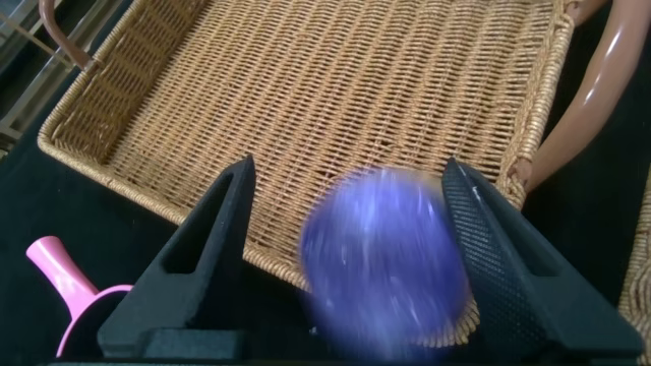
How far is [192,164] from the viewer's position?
12.58 inches

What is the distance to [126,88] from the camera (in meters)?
0.357

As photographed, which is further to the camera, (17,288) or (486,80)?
(17,288)

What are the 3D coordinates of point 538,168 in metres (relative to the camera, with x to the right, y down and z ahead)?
(0.099, -0.008, 0.151)

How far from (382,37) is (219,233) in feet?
0.926

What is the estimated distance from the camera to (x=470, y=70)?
0.268 m

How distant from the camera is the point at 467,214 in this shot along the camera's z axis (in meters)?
0.108

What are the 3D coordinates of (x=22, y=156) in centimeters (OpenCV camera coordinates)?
(-39.0, -3.9, 42.5)

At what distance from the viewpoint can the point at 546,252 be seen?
0.275ft

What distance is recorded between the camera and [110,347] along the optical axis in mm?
61

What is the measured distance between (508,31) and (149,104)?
0.364 meters

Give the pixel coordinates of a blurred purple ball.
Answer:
[385, 262]

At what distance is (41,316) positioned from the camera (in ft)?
1.025

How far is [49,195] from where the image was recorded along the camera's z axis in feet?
1.247

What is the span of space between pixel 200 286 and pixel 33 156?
49.4 centimetres

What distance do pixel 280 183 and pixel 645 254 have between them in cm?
24.3

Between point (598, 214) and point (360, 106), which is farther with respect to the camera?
point (360, 106)
